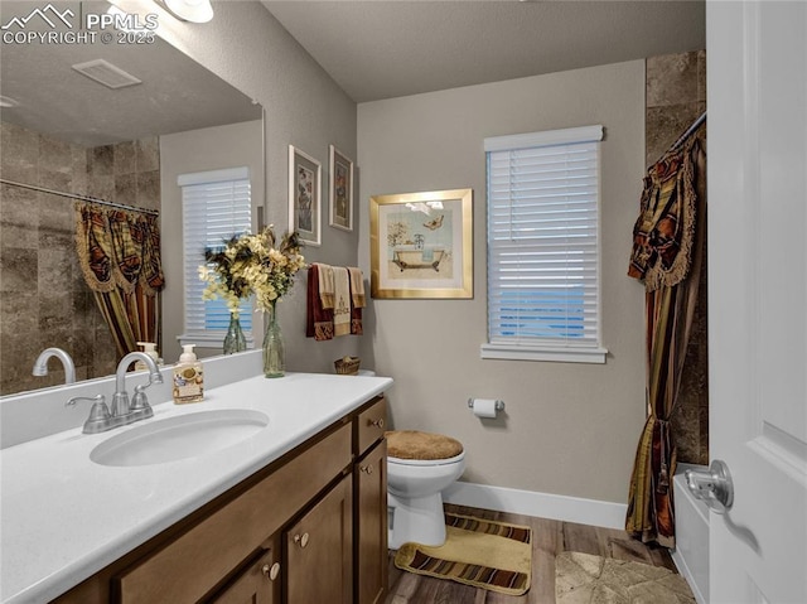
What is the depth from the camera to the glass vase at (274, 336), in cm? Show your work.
Opposite edges: (275, 302), (281, 377)
Actual size across the line of sight ≈ 31.8 cm
Apparent size = √((281 − 275)² + (377 − 302)²) = 75 px
Focal length ≈ 430 px
Distance from the camera = focal length × actual size / apparent size = 430 × 31.8 / 75 = 182.3 cm
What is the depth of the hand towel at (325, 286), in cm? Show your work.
Opposite edges: (324, 263), (328, 309)
Actual size across the line of sight ≈ 23.7 cm
Apparent size = √((328 − 324)² + (309 − 263)²) = 46 px
Distance from the camera = focal length × actual size / apparent size = 430 × 23.7 / 46 = 221.5 cm
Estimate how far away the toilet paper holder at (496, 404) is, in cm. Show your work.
Opposite edges: (467, 402), (504, 405)
Actual size across the line of sight ≈ 22.0 cm
Apparent size = √((504 − 467)² + (405 − 402)²) = 37 px
Distance from the camera = focal length × actual size / apparent size = 430 × 22.0 / 37 = 255.7 cm
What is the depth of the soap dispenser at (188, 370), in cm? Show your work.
Opposite edges: (188, 344), (188, 403)
Actual size across the line of sight ≈ 18.9 cm
Apparent size = 403 − 344 = 59 px
Distance from the camera = focal length × actual size / apparent size = 430 × 18.9 / 59 = 137.7 cm
